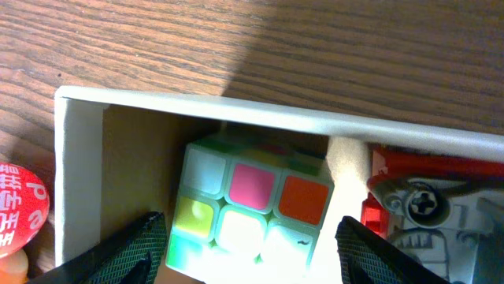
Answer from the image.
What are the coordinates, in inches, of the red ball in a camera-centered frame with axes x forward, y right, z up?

(6.3, -5.6, -1.3)

